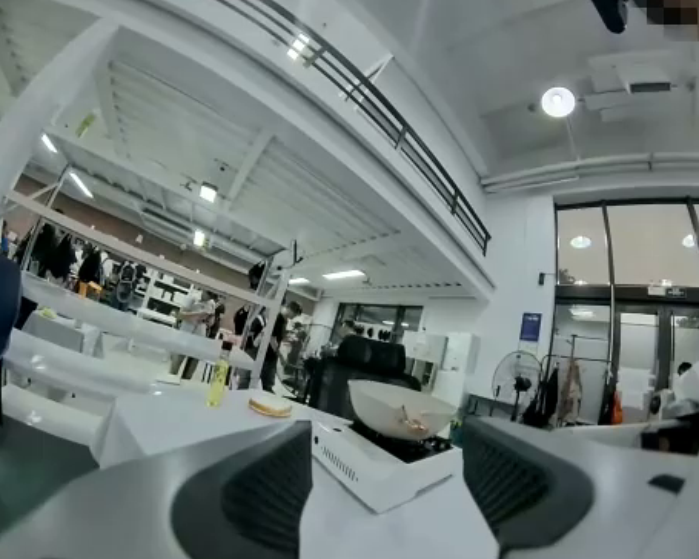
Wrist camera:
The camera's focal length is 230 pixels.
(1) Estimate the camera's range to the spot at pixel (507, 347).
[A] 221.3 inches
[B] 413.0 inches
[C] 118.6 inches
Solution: C
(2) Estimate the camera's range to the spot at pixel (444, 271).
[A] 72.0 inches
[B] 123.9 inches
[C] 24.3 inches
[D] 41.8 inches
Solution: B
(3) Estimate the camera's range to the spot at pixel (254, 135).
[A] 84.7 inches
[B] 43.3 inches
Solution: A
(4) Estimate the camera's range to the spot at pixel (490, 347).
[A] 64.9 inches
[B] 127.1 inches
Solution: B
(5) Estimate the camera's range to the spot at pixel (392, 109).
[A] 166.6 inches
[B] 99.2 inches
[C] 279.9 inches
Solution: B
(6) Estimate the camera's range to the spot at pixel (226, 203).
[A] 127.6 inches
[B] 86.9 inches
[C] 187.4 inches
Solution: A
